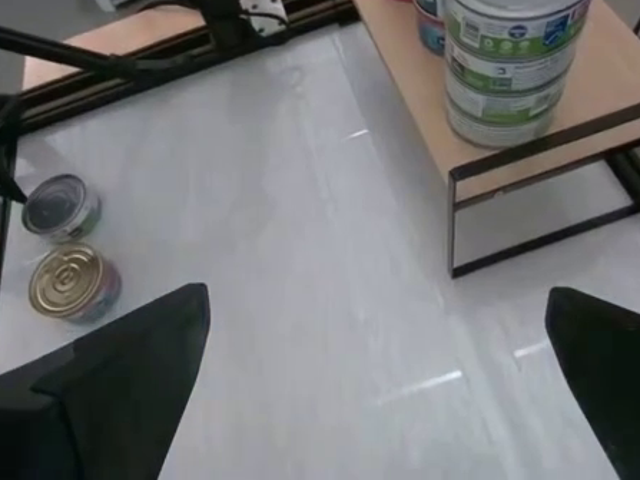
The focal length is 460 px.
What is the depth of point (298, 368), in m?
0.46
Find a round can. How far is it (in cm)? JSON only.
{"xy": [73, 288], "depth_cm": 49.9}
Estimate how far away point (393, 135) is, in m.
0.56
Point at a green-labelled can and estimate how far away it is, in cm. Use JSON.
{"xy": [516, 5], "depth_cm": 25.4}
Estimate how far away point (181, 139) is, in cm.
62.7
